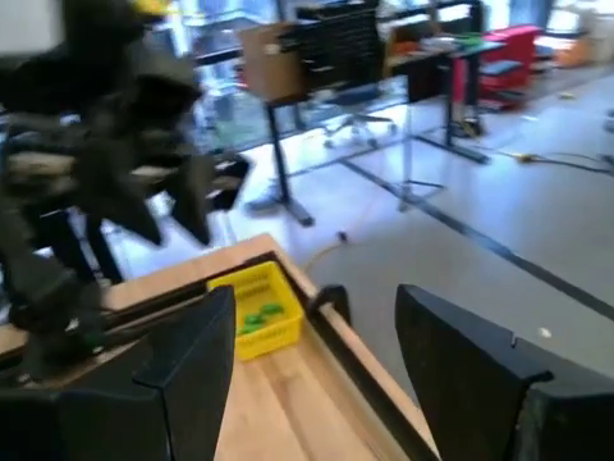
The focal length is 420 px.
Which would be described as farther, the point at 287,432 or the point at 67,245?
the point at 67,245

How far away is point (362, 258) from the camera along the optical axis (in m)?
2.237

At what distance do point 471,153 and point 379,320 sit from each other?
189.3cm

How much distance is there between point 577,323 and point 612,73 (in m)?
3.789

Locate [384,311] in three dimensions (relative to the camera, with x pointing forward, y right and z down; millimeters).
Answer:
(1852, 338, 358)

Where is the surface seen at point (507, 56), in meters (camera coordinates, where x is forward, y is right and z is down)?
(3.845, 1.811, -1.575)

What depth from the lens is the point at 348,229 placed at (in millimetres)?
2499

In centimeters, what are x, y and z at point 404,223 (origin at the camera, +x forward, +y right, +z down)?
(247.3, 57.0, -4.2)

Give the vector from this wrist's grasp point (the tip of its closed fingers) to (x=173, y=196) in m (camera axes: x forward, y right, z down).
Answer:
(0.196, -0.105, -0.044)

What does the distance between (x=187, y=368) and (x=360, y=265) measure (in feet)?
6.998

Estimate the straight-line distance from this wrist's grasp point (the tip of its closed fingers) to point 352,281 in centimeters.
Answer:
198.8

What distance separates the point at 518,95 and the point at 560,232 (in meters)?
2.294

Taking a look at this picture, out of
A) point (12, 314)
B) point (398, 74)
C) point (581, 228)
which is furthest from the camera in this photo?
point (398, 74)

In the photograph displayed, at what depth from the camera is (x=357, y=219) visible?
259.1 centimetres

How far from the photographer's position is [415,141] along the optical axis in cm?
356.2

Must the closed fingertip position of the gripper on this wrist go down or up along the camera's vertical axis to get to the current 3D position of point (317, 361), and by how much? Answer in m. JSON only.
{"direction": "down", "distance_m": 0.162}

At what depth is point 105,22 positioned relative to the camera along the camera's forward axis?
0.297 m

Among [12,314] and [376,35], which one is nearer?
[12,314]

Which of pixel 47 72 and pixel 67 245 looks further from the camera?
pixel 67 245

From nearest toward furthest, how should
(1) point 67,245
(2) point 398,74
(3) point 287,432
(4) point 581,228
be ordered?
(3) point 287,432 < (1) point 67,245 < (4) point 581,228 < (2) point 398,74

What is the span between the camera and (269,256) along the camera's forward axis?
77.3 centimetres

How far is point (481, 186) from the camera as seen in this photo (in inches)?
107.31

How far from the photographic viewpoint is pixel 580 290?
1815mm

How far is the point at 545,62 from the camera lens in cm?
451.8

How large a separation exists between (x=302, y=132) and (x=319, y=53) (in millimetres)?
1716

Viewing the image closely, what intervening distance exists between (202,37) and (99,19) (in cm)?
346.5

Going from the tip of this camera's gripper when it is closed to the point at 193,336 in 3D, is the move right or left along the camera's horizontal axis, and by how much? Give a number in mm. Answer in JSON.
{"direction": "left", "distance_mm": 25}
